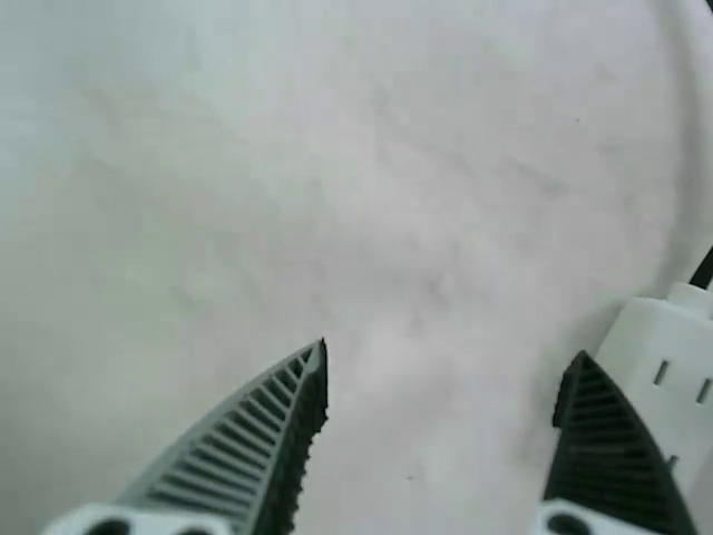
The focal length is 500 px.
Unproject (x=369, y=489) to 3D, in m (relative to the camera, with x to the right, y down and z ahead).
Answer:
(0.004, 0.068, 0.156)

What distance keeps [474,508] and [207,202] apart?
4.93 inches

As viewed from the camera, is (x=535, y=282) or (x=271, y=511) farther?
(x=535, y=282)

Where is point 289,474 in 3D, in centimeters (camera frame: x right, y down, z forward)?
(-1.2, 3.7, 9.2)

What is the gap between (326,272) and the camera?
0.156 meters

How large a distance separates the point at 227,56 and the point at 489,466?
0.491 feet

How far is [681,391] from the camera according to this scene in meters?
0.130

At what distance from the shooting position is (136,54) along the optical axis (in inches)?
6.28

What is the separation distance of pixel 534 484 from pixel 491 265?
67 mm

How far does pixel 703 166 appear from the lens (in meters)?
0.147

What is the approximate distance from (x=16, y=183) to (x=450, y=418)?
0.158 metres

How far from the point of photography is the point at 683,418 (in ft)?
0.425

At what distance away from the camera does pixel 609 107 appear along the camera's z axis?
148 mm

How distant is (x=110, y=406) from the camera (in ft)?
0.533

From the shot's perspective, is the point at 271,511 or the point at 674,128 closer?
the point at 271,511

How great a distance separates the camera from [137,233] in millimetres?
161

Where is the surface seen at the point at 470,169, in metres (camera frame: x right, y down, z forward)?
(0.034, -0.030, 0.152)

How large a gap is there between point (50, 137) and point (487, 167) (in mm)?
139

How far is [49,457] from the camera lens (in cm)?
16.4
